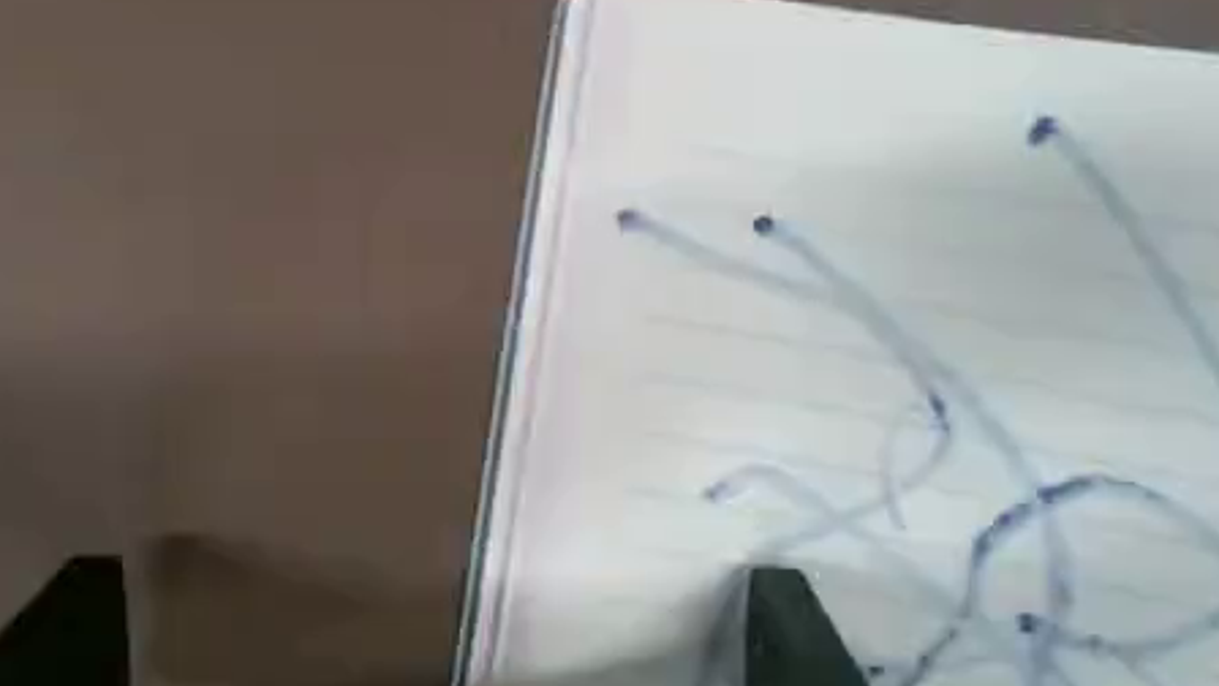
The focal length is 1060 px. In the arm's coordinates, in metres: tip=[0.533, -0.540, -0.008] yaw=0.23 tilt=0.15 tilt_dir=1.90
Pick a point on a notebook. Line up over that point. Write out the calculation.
Notebook: pixel (961, 322)
Where the gripper would land: (441, 577)
Gap right in the image ~ 0.073 m
Gap up in the image ~ 0.038 m
Image right, in the arm's axes = (cos(yaw), sin(yaw)) = (cos(0.23), sin(0.23)) = (0.974, 0.228)
Image up, in the arm's axes = (-sin(yaw), cos(yaw)) = (-0.228, 0.974)
Move = gap right * image right + gap up * image up = 0.073 * (0.974, 0.228) + 0.038 * (-0.228, 0.974) = (0.062, 0.054) m
New position = tip + move = (0.533, -0.540) + (0.062, 0.054) = (0.595, -0.486) m
Distance to move = sqrt(0.062**2 + 0.054**2) = 0.082 m
Already lined up (within 0.02 m)? 0.082 >= 0.02, so no
